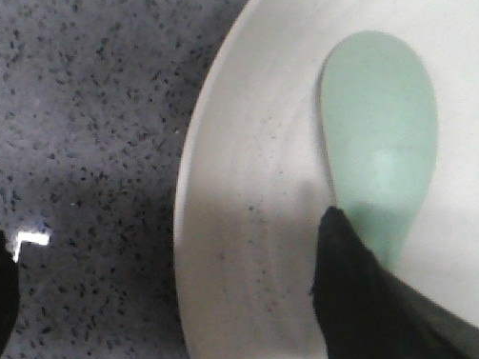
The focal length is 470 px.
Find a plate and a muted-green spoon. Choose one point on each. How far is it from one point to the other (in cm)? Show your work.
Plate: pixel (253, 191), depth: about 15.2 cm
Muted-green spoon: pixel (378, 105), depth: about 13.8 cm
Gap in the image plane: about 4.3 cm
Depth gap = 15.2 - 13.8 = 1.4 cm
Distance = sqrt(gap in the image plane^2 + depth gap^2) = sqrt(4.3^2 + 1.4^2) = 4.5 cm
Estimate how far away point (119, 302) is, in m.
0.154
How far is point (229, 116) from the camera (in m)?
0.136
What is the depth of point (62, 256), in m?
0.154
